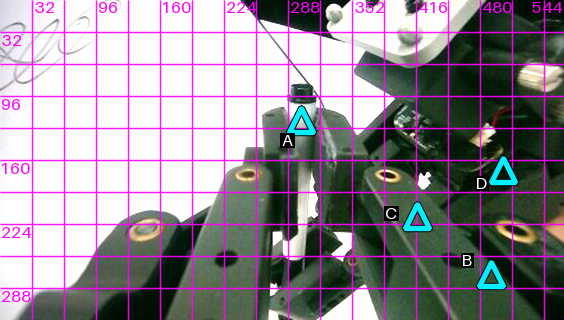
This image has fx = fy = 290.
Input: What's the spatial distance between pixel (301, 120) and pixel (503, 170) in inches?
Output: ~2.9 inches
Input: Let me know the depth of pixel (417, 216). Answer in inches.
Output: Estimated at 2.6 inches.
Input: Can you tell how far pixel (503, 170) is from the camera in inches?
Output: Roughly 3.9 inches.
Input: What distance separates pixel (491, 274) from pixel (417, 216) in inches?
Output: 0.7 inches or so.
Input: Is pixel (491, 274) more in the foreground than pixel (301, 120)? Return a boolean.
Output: True
